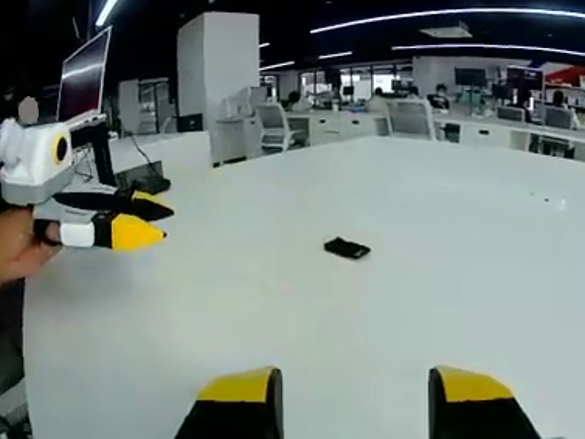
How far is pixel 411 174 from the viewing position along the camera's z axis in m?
0.57

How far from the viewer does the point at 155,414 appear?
14.3cm

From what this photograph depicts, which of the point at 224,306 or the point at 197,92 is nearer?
the point at 224,306

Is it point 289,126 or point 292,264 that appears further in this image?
point 289,126

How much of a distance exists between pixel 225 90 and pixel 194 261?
15.295ft

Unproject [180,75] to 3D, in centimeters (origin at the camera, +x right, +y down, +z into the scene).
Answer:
(-188.1, -227.8, 472.1)

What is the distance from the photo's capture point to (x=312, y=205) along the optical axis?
44.1 cm

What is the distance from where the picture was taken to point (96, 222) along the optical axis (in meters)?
0.26

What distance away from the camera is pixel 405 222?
0.35 meters

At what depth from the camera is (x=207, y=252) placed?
334 millimetres

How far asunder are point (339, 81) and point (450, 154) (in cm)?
465.3

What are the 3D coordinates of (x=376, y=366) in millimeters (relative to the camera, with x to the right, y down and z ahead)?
(44, 82, 164)

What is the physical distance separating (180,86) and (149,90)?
0.66 meters

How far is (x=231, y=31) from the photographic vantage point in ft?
14.13

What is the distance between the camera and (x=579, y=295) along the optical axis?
0.18m

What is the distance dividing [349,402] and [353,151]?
0.76 metres

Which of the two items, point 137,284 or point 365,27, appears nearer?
point 137,284
